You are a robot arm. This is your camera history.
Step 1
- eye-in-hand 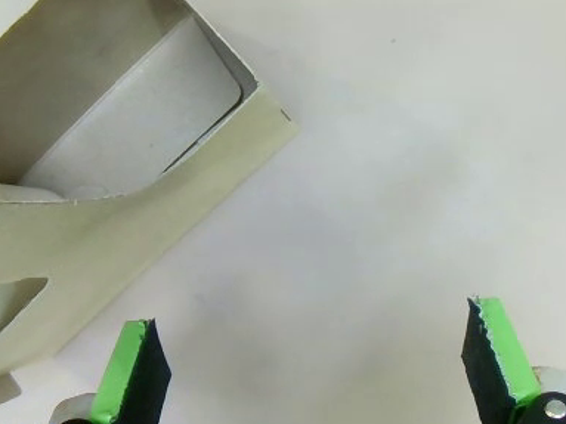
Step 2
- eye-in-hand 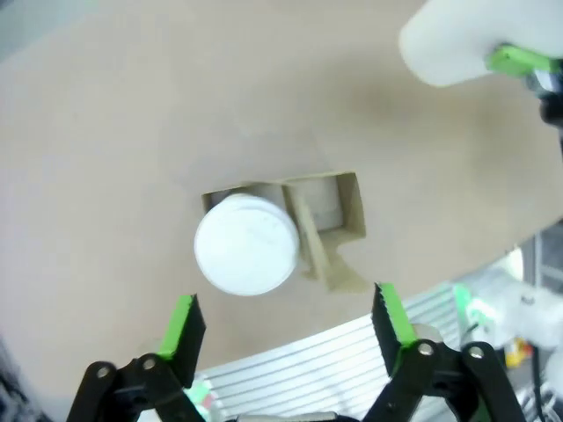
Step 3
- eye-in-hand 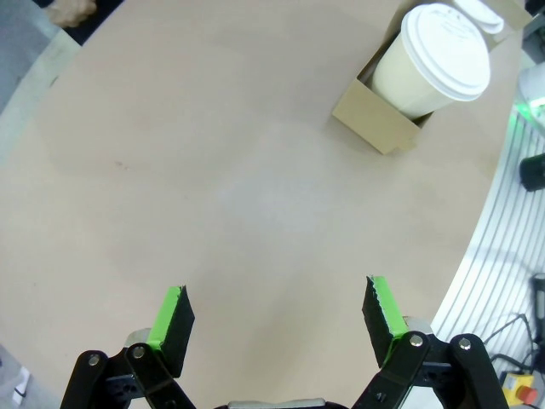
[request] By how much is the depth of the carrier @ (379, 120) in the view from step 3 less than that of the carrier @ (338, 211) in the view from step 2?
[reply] 15.4cm
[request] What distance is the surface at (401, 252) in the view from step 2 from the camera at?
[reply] 47.9cm
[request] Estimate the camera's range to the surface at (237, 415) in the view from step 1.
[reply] 25.0cm
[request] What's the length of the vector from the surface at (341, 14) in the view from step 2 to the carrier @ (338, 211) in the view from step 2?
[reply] 31.2cm
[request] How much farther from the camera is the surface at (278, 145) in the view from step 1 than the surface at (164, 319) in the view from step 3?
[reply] 13.1cm
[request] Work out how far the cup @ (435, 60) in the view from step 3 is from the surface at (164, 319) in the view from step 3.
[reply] 22.5cm
